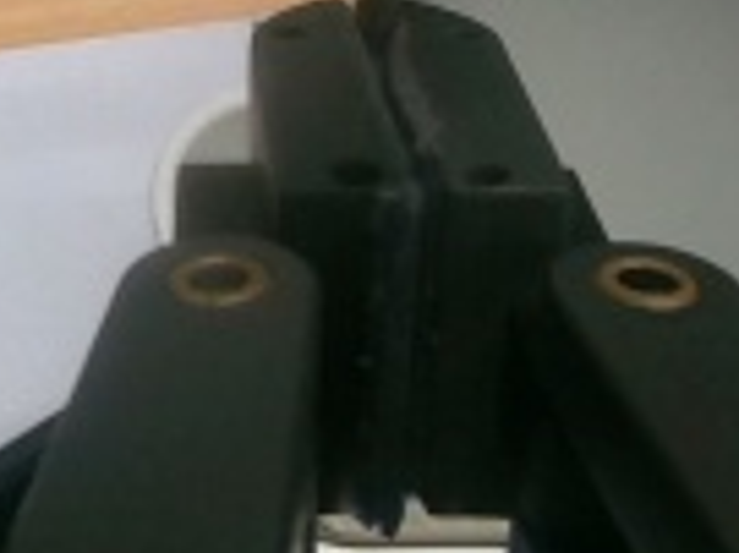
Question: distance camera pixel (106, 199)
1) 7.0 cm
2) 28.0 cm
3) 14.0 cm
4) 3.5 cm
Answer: 2) 28.0 cm

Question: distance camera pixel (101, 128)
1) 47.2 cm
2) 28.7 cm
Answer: 2) 28.7 cm

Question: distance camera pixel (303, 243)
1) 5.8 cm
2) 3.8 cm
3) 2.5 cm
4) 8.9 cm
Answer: 4) 8.9 cm

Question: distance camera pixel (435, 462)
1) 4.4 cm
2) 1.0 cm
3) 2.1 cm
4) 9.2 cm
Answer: 4) 9.2 cm

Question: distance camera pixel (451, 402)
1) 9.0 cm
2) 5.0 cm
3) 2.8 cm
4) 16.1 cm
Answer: 1) 9.0 cm

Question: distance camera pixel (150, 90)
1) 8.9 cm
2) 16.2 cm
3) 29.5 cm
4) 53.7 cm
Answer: 3) 29.5 cm

